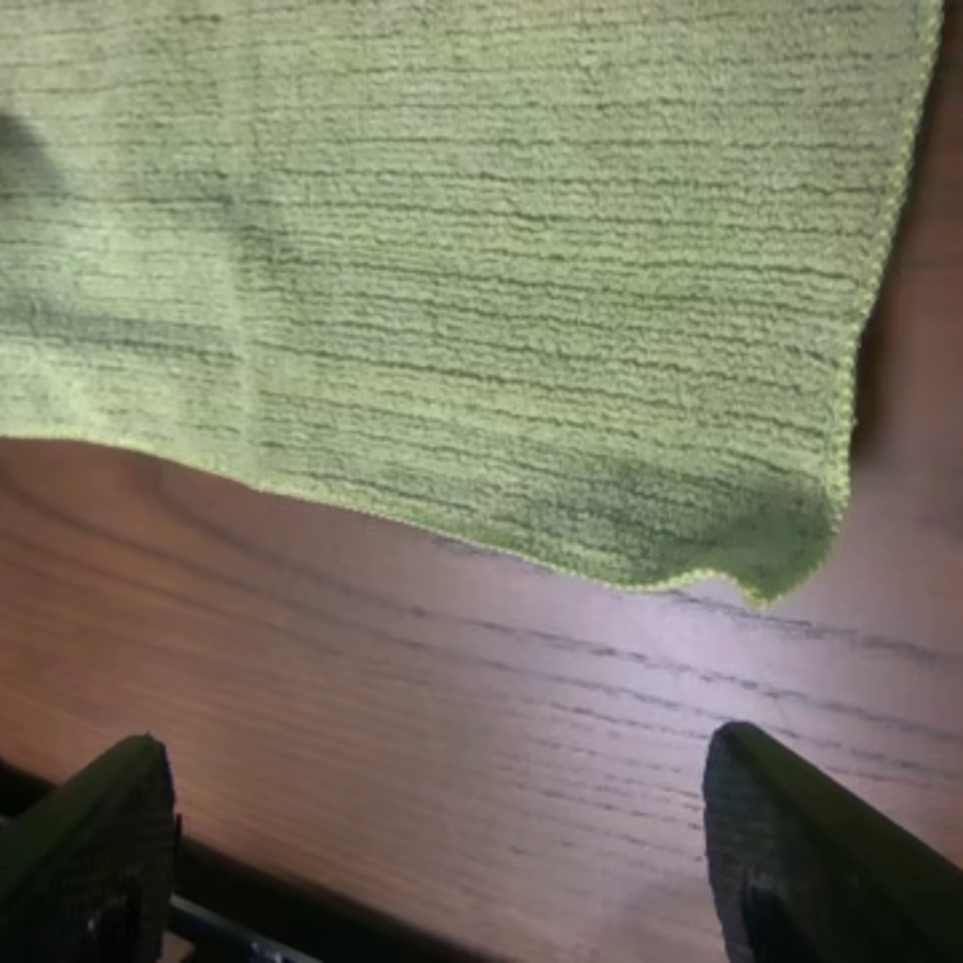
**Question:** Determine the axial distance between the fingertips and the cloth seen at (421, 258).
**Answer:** Around 14.1 centimeters forward.

